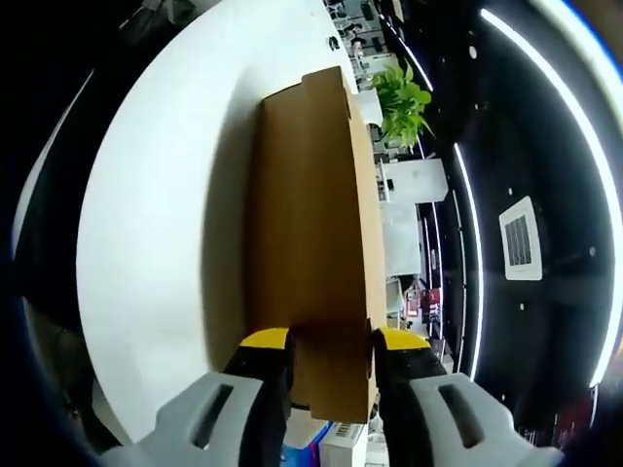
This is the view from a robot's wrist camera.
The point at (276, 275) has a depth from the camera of 13 centimetres.
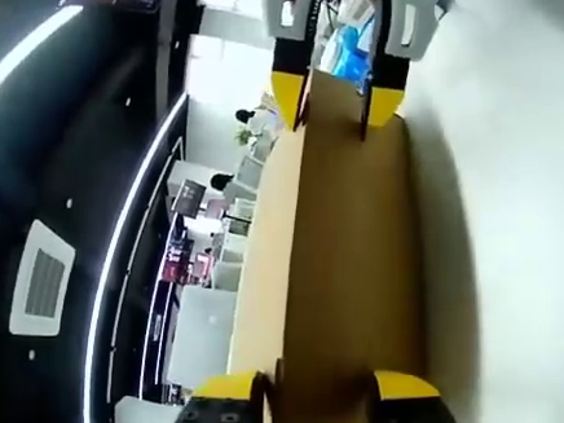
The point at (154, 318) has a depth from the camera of 479 centimetres.
